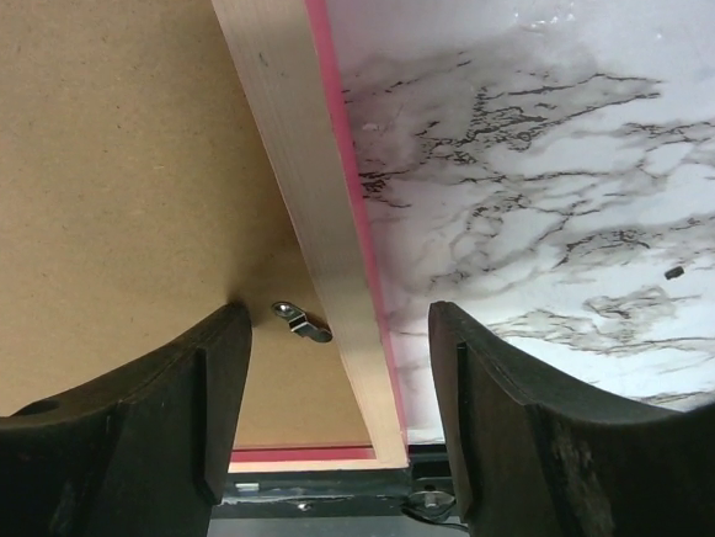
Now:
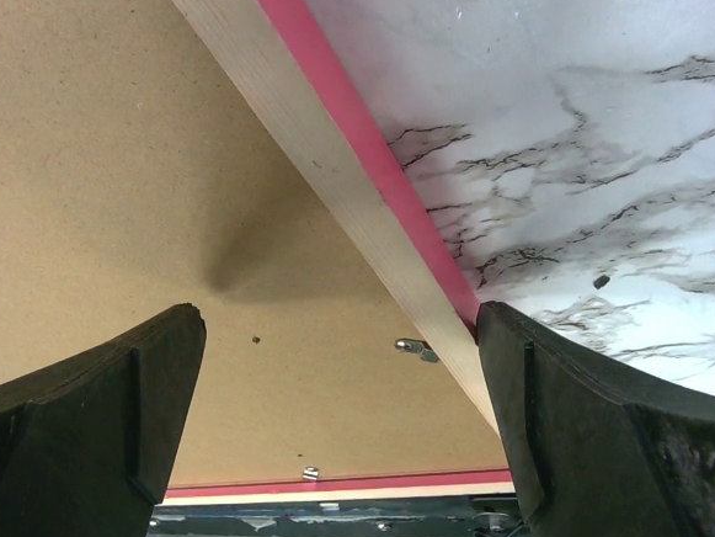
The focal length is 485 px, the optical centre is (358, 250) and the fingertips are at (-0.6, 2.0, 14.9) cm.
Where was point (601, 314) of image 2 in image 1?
[650, 305]
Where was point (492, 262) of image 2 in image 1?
[587, 242]
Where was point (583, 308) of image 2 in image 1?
[639, 297]
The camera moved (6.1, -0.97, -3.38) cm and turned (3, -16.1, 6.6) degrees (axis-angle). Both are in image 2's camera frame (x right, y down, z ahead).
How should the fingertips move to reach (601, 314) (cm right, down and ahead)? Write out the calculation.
Match in image 1: (650, 305)
Lens distortion: small
Corrected for the turn = (650, 305) rotated by (-3, 16.1, -6.6) degrees = (892, 296)
Disparity in x = 892 - 601 = 291 px
Pixels from centre = 892 - 358 = 534 px
Depth = (focal length * move right - pixels from centre * move ahead) / disparity = (485 * 6.1 - 534 * (-3.38)) / 291 = (2958.5 - (-1804.92)) / 291 = 4763.42 / 291 = 16.4 cm
Right of the camera = (x - centre x) * depth / focal length = (601 - 358) * 16.4 / 485 = 8.2 cm
Down from the camera = (y - centre y) * depth / focal length = (314 - 250) * 16.4 / 485 = 2.2 cm
Offset = (right, down, depth) - fingertips = (8.2, 2.2, 16.4) - (-0.6, 2.0, 14.9) = (8.8, 0.2, 1.5) cm
Is that point where the fingertips would close? no
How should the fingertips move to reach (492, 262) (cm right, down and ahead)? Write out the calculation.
Match in image 1: (587, 242)
Lens distortion: small
Corrected for the turn = (587, 242) rotated by (-3, 16.1, -6.6) degrees = (783, 228)
Disparity in x = 783 - 492 = 291 px
Pixels from centre = 783 - 358 = 425 px
Depth = (focal length * move right - pixels from centre * move ahead) / disparity = (485 * 6.1 - 425 * (-3.38)) / 291 = (2958.5 - (-1436.5)) / 291 = 4395 / 291 = 15.1 cm
Right of the camera = (x - centre x) * depth / focal length = (492 - 358) * 15.1 / 485 = 4.2 cm
Down from the camera = (y - centre y) * depth / focal length = (262 - 250) * 15.1 / 485 = 0.4 cm
Offset = (right, down, depth) - fingertips = (4.2, 0.4, 15.1) - (-0.6, 2.0, 14.9) = (4.8, -1.6, 0.2) cm
Is that point where the fingertips would close? maybe
